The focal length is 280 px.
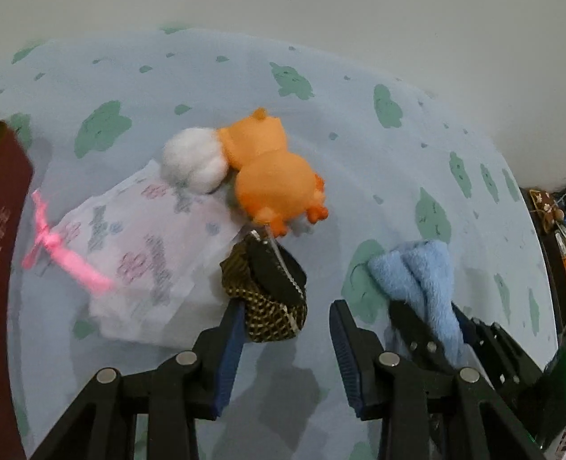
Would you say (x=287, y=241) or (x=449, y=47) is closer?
(x=287, y=241)

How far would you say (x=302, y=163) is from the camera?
6.20 inches

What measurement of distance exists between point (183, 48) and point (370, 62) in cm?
23.3

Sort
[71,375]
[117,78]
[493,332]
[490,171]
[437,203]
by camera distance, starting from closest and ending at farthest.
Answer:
[71,375]
[493,332]
[117,78]
[437,203]
[490,171]

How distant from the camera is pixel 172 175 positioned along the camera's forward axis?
6.37 inches

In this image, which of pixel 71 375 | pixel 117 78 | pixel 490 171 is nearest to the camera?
pixel 71 375

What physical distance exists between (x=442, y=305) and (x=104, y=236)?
0.669 ft

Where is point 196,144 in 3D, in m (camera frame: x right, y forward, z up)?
(-0.050, 0.150, 0.050)

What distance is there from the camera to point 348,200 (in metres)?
0.215

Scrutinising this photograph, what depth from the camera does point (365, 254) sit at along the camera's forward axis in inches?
7.90

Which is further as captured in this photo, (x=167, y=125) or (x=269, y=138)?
(x=167, y=125)

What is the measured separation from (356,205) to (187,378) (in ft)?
0.596

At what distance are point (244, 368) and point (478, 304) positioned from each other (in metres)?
0.236

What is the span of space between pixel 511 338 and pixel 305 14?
0.379 m

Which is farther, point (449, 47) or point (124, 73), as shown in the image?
point (449, 47)

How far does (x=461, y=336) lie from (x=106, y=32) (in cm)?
45.4

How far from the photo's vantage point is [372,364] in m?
0.074

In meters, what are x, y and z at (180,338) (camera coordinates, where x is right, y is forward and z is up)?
(-0.048, 0.117, -0.051)

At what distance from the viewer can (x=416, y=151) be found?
10.91 inches

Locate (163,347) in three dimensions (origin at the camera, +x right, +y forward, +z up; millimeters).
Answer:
(-66, 133, -65)

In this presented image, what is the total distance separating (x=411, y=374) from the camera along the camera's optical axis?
0.066 m

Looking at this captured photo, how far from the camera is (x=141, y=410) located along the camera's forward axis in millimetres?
63

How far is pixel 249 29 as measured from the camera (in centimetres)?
25.3
